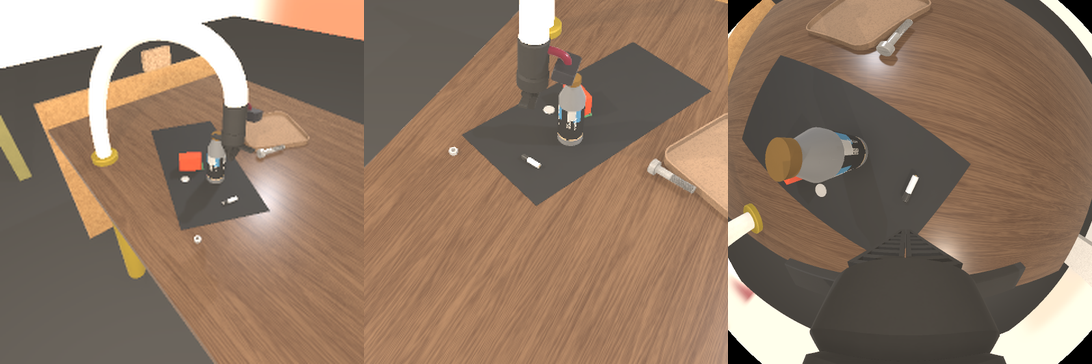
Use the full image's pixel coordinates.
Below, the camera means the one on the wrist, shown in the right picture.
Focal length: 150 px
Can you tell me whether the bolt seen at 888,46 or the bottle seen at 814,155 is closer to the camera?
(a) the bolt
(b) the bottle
(b)
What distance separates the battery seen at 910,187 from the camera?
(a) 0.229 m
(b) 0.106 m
(a)
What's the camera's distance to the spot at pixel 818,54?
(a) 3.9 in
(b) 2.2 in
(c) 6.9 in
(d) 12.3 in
(c)
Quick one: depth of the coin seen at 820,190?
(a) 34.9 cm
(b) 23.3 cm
(b)
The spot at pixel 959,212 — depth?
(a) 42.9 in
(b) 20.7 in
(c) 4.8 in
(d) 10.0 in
(d)
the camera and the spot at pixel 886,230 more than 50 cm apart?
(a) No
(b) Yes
(a)
